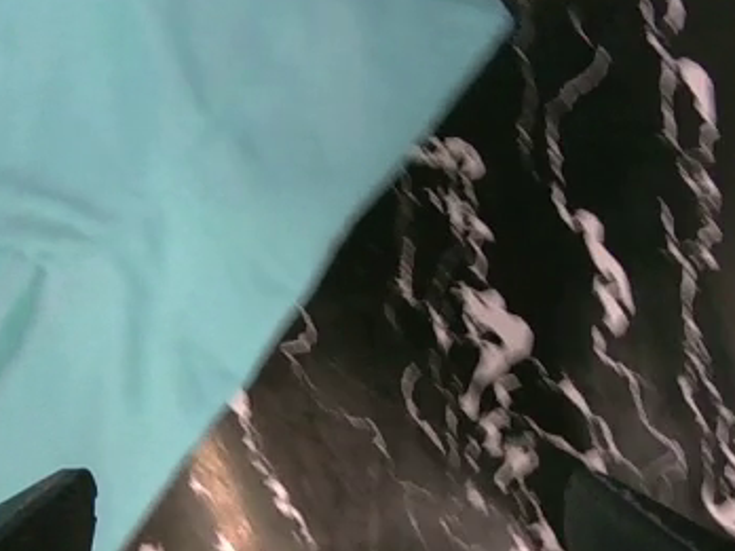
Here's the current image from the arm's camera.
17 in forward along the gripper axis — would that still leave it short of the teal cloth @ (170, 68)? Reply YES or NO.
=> NO
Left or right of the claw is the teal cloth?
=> left
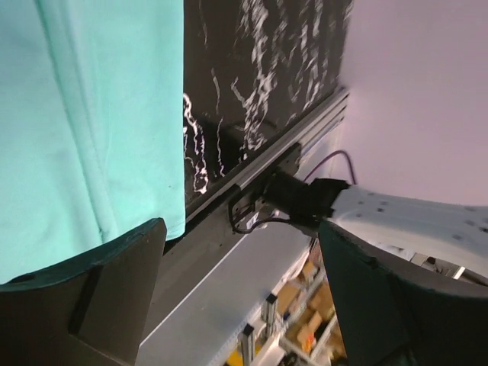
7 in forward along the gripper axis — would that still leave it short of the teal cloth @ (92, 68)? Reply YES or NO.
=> NO
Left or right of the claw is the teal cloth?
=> left
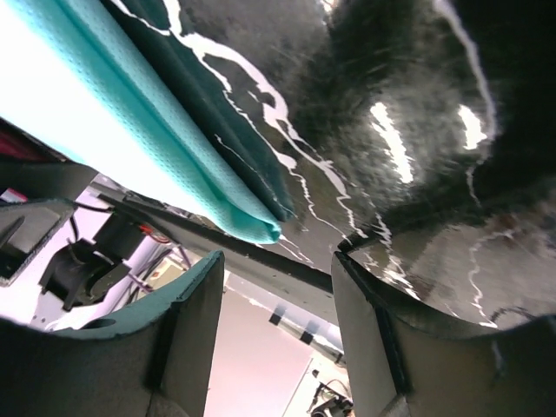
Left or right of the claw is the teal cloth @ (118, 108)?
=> left
